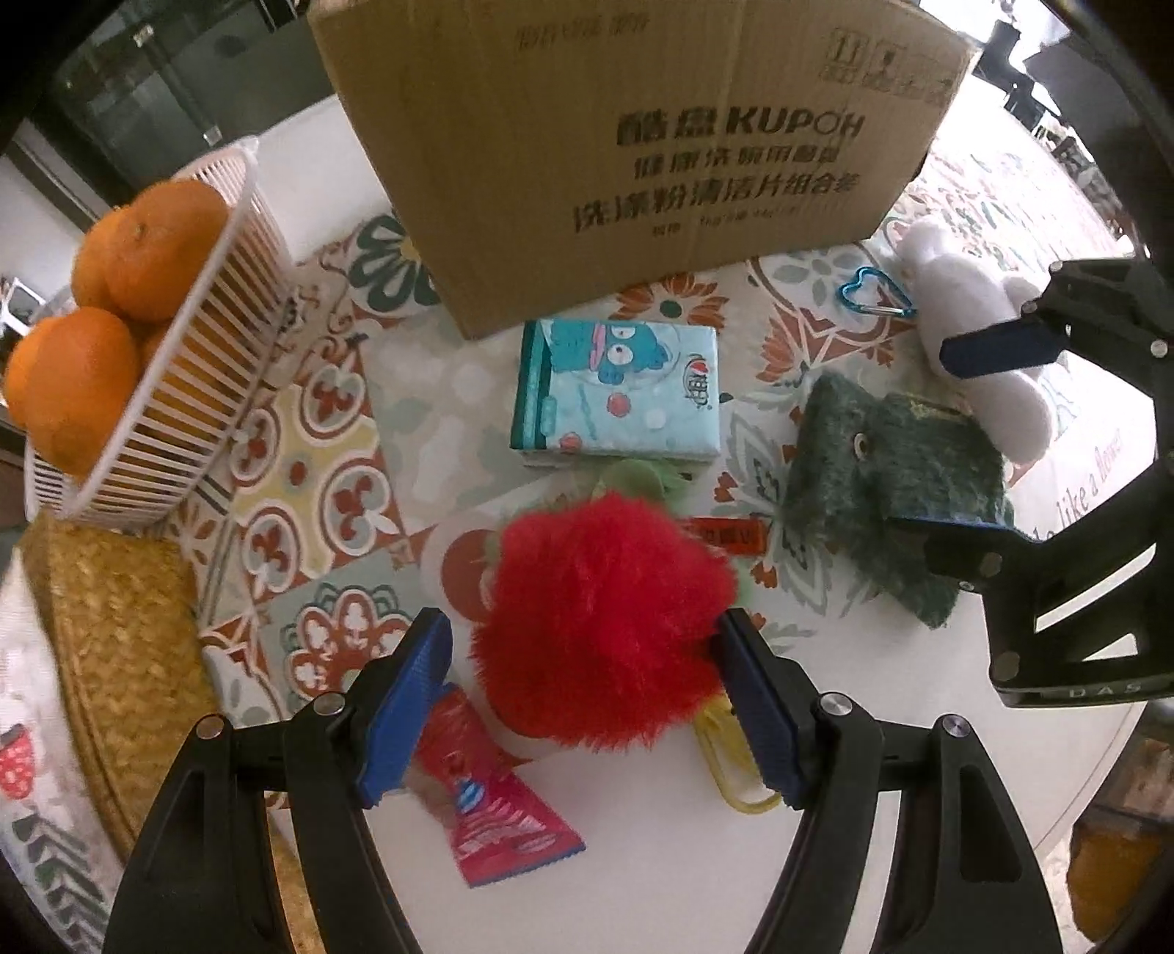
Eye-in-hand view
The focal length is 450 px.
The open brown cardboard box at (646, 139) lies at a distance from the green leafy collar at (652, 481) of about 111 millimeters.
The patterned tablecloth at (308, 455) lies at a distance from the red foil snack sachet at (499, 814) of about 169 millimeters.
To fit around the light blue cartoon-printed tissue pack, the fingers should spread 69 millimeters.
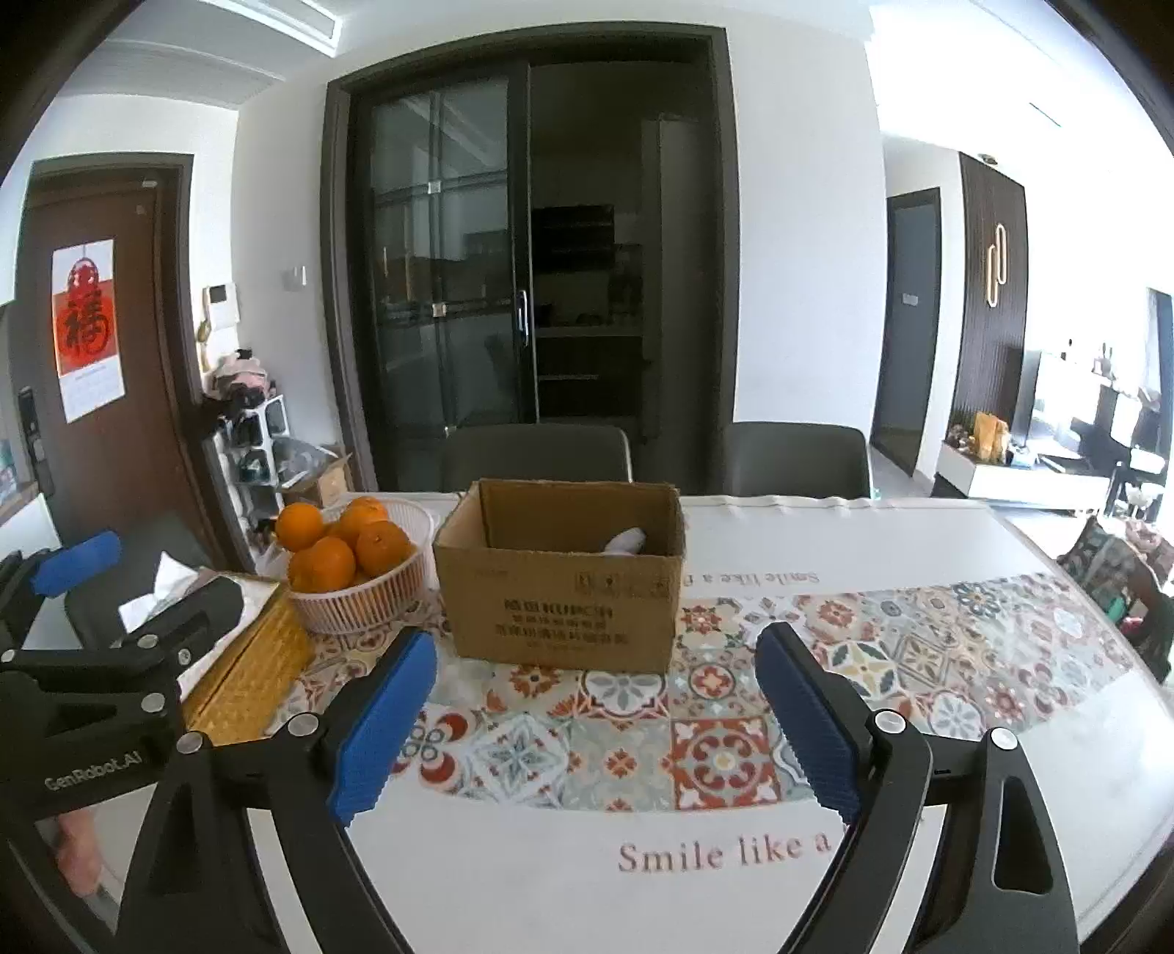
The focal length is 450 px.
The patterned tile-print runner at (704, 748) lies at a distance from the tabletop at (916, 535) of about 589 millimeters.
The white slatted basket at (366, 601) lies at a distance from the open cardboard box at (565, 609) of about 251 millimeters.
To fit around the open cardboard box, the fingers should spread 224 millimeters.
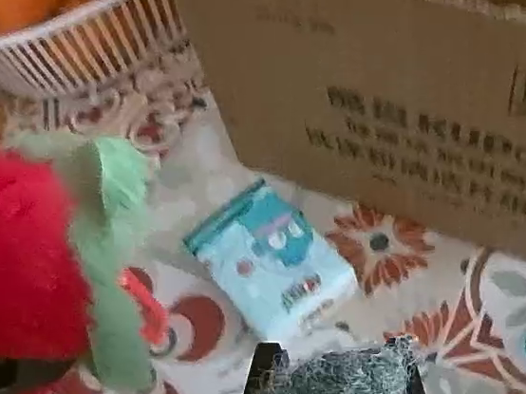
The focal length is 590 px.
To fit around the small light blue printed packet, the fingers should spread 51 millimeters.
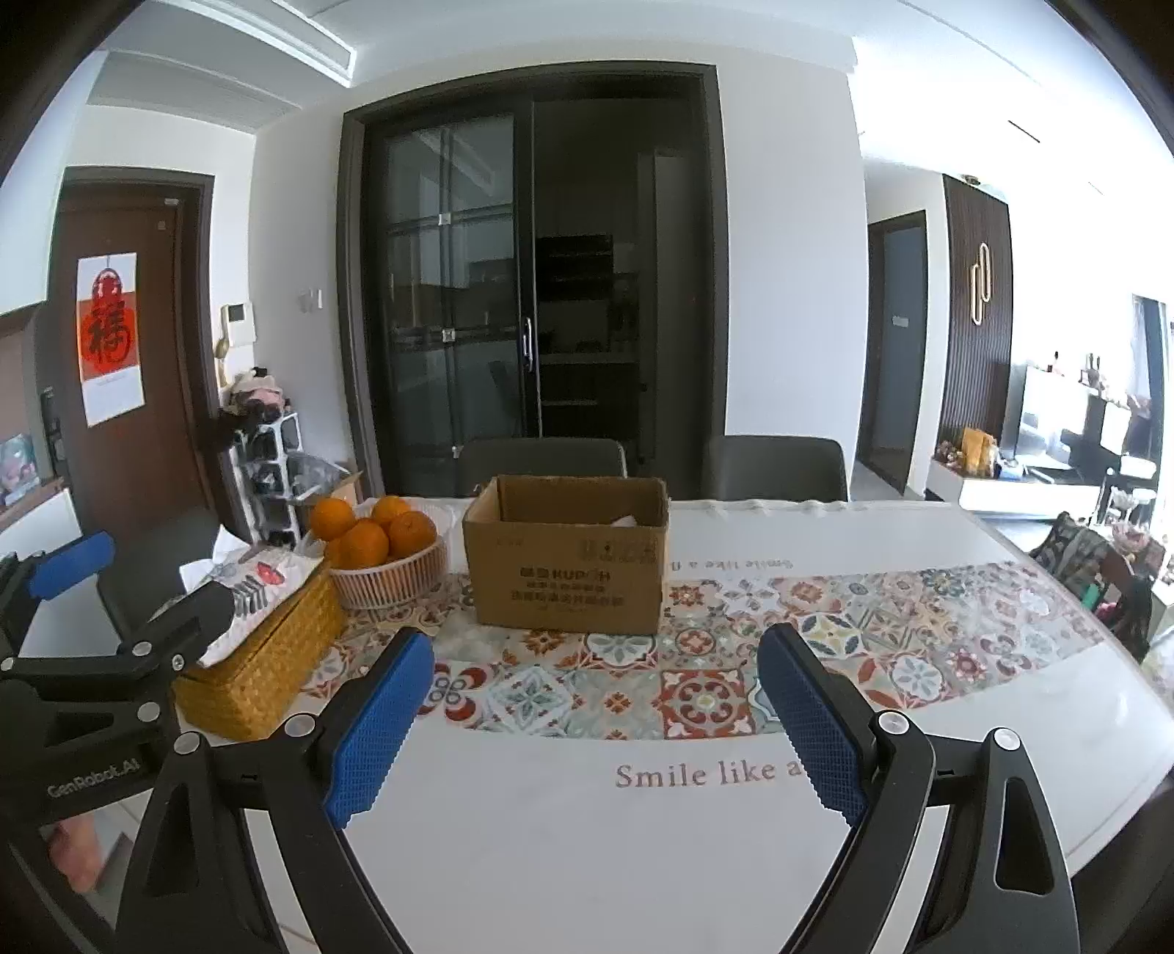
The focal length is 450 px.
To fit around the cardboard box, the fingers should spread 229 millimeters.
